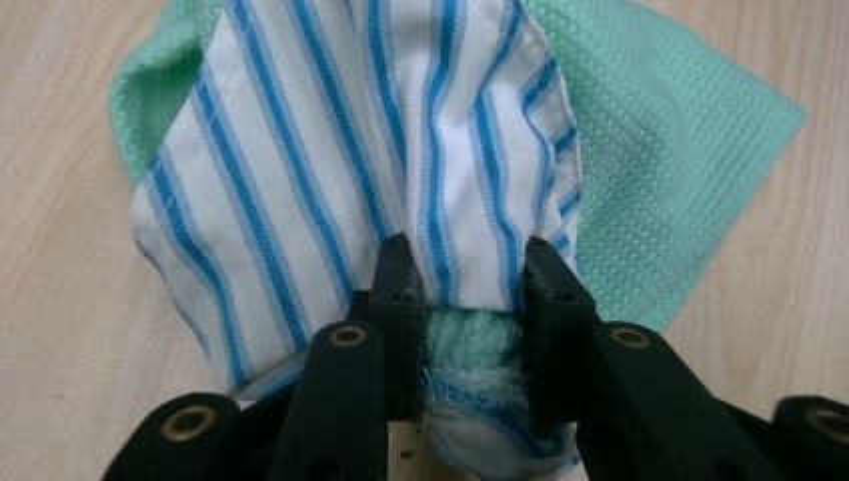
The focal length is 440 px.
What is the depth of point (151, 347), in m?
0.108
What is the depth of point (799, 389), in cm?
12.2
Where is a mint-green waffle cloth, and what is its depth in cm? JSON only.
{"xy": [687, 127], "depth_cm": 11.2}
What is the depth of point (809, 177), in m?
0.134
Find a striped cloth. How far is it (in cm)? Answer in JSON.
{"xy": [375, 121], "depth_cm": 9.2}
